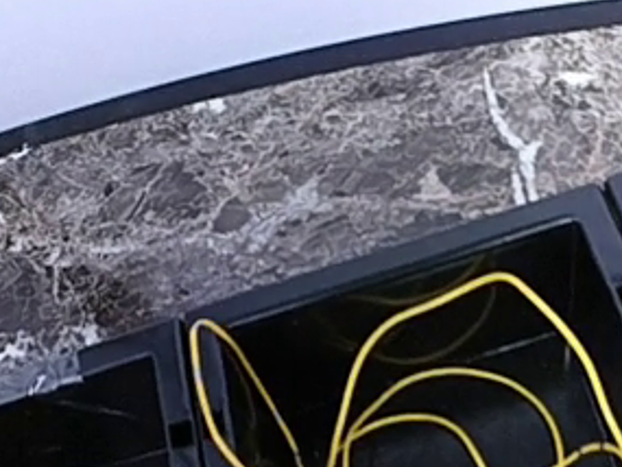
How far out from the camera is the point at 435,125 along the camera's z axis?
31.0cm

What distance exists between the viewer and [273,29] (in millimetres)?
361

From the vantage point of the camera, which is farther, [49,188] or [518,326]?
[49,188]

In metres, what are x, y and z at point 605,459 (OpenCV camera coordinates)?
(0.096, 0.074, 0.224)

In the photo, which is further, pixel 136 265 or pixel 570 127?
pixel 136 265

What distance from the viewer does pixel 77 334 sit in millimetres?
313

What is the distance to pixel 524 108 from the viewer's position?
0.990ft

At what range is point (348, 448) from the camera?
25.1 cm

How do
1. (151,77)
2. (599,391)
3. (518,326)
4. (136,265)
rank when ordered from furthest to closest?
(151,77) → (136,265) → (518,326) → (599,391)

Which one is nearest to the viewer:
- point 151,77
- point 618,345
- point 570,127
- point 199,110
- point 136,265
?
point 618,345

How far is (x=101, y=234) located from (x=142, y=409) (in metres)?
0.121

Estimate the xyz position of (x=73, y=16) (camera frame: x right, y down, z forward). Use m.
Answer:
(-0.118, -0.107, 0.347)

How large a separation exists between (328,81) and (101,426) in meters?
0.183

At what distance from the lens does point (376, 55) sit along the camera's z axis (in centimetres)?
34.5

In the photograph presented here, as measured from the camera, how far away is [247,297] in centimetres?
20.5

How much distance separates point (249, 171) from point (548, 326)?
14.7 cm

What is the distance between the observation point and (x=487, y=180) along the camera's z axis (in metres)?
0.290

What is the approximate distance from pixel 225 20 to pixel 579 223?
22.7 cm

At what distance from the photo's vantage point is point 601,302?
18.7 centimetres

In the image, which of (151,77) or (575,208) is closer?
(575,208)

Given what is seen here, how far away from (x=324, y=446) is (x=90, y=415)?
7.9 cm

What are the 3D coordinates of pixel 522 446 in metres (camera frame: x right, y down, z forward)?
(0.070, 0.071, 0.235)

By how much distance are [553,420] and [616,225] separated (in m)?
0.082
